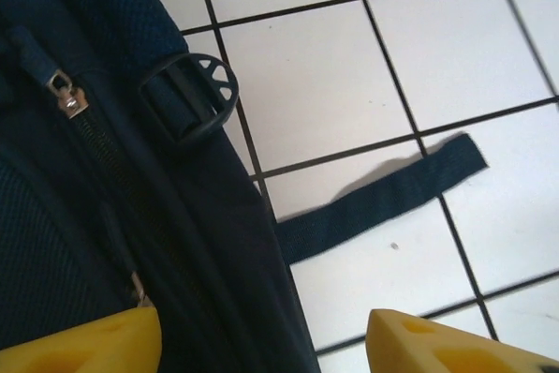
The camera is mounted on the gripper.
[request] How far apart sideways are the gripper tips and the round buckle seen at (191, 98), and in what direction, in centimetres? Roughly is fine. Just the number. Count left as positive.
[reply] +3
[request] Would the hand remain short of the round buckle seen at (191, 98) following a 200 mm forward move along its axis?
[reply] No
